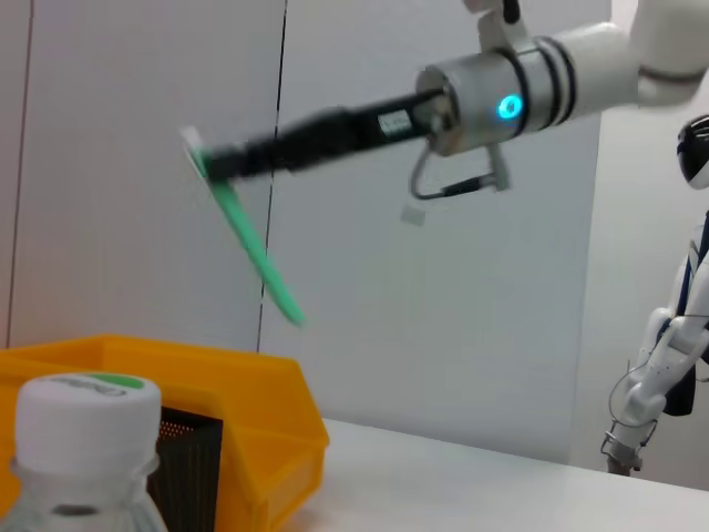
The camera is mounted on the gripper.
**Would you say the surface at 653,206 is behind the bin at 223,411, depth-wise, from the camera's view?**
yes

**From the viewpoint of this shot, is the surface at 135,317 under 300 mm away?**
no

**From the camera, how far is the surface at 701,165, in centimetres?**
182.6 cm.

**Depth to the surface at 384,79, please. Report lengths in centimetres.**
The camera is 83.2 cm from the surface at 384,79.

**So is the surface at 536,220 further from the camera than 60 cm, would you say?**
yes

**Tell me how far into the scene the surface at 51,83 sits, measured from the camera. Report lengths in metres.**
About 0.545 m.

